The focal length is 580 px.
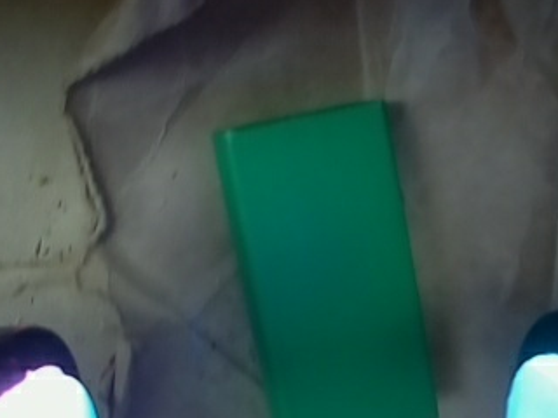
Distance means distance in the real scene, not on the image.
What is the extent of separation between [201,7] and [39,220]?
5.1 cm

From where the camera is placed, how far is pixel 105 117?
0.108 metres

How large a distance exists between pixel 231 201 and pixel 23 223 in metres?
0.040

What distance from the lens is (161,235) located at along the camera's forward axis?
0.111 metres

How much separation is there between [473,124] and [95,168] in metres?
0.075

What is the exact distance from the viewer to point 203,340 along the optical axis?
0.113 meters

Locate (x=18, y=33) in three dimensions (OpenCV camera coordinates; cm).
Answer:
(-5.0, -3.3, 10.6)

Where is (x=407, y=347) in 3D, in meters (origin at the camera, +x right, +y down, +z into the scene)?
(0.023, 0.025, 0.104)

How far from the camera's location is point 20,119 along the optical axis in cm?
10.6

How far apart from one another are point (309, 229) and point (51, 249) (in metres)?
0.049

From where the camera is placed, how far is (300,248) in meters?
0.098

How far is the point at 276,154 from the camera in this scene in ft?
0.316

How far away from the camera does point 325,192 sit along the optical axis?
0.324 ft

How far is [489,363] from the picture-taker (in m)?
0.115

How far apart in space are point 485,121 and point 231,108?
5.1 centimetres

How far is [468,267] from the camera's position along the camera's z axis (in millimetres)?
116

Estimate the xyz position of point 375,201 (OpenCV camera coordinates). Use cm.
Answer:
(1.7, -0.1, 10.2)
